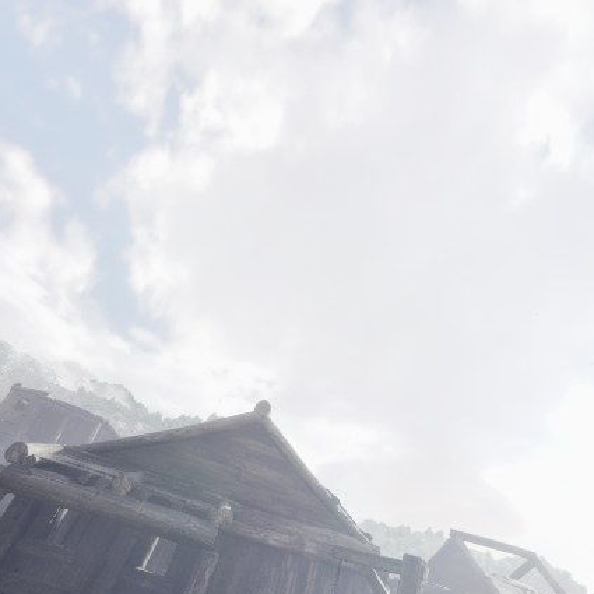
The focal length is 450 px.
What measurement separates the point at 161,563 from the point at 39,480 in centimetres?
1388

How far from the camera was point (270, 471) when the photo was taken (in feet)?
40.5

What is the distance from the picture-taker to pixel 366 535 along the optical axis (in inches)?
492

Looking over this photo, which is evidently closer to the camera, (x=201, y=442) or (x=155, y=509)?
(x=155, y=509)

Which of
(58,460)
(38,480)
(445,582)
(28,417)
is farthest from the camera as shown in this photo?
(28,417)

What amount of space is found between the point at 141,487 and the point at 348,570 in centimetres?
596

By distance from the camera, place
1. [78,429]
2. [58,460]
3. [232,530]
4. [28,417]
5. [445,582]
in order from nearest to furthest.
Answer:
[58,460]
[232,530]
[445,582]
[28,417]
[78,429]

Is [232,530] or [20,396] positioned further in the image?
[20,396]

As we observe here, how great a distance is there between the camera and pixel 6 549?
10263mm

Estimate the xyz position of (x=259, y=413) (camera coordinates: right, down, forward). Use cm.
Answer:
(-102, 345, 1270)

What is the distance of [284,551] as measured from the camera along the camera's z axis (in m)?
11.3

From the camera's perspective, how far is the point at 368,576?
6340 mm

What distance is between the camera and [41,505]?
11.0 metres

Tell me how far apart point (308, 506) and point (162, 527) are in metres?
4.36

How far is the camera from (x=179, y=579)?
34.8 feet

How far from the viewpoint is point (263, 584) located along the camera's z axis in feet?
35.3

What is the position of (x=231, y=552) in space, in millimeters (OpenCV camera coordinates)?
(-1664, 6717, 11124)

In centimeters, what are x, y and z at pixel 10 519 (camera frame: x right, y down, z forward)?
(-656, 524, 1048)

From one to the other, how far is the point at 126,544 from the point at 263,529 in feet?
11.0

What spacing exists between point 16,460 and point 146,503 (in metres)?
2.75

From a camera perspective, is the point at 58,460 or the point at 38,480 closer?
the point at 38,480

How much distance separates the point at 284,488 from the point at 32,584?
6.11m

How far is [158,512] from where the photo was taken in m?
9.44
